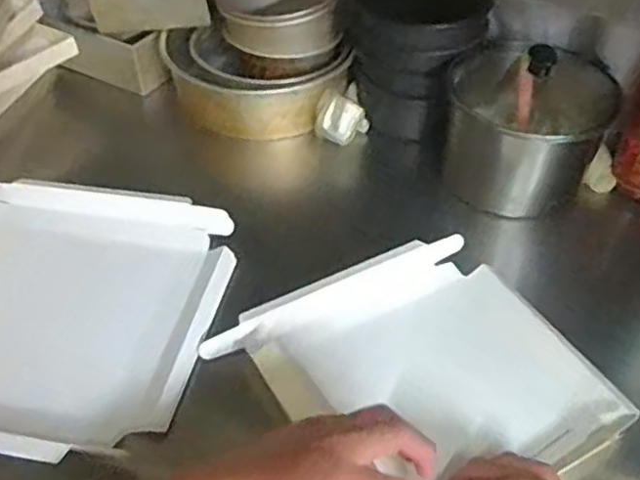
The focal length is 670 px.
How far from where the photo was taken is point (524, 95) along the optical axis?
2.606 ft

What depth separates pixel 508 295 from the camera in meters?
0.694

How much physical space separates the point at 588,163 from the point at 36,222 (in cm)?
62.8

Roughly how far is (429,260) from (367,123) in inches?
9.91

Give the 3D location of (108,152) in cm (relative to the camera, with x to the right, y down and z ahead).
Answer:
(-29.9, -12.3, 96.6)

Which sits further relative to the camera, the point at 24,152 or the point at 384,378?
the point at 24,152

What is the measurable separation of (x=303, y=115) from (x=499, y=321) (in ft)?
1.205

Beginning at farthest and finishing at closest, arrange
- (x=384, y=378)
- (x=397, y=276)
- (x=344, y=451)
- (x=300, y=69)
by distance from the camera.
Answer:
1. (x=300, y=69)
2. (x=397, y=276)
3. (x=384, y=378)
4. (x=344, y=451)

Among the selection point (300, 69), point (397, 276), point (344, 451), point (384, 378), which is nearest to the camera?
point (344, 451)

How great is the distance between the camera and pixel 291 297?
2.183 ft

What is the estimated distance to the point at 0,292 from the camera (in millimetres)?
705

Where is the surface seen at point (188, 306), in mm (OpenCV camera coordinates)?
(-129, 66, 662)

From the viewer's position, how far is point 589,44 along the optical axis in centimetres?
77.8

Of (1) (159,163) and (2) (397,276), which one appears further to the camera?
(1) (159,163)

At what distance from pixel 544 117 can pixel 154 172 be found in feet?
1.776

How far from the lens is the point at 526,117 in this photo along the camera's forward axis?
80.6 centimetres

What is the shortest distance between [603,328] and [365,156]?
1.257ft

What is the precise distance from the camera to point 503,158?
2.549ft

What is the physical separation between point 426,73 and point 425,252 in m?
0.241

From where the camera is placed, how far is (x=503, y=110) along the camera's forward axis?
33.65 inches

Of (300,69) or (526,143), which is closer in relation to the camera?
(526,143)

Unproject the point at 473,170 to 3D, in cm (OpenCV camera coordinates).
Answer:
(18.5, -8.3, 80.4)

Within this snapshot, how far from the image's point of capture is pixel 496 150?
772mm
